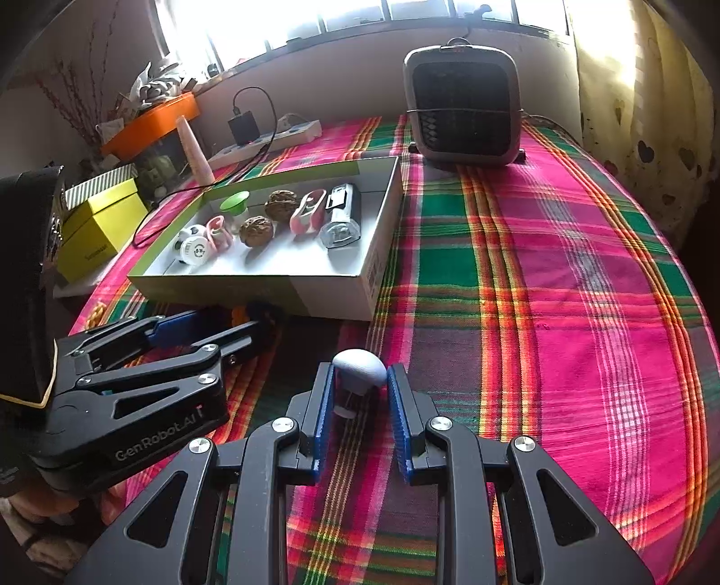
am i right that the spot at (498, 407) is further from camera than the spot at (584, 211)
no
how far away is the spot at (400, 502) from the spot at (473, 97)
~30.6 cm
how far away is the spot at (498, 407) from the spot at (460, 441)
~5.2 cm
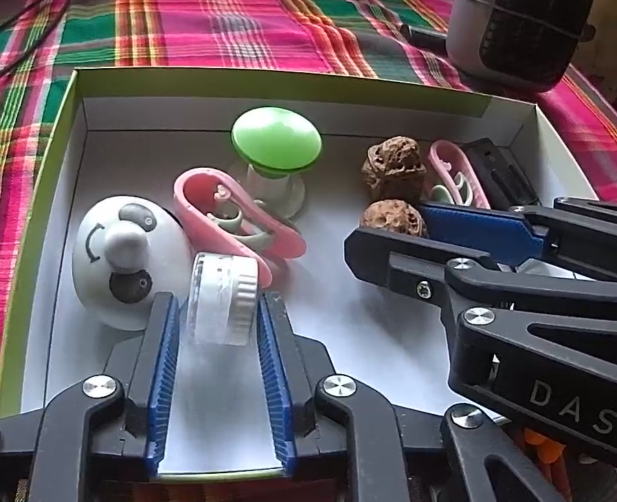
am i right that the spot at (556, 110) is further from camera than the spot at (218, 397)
yes
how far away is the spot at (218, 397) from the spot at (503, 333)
~8.4 cm
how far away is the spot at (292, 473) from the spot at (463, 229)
~11.4 cm
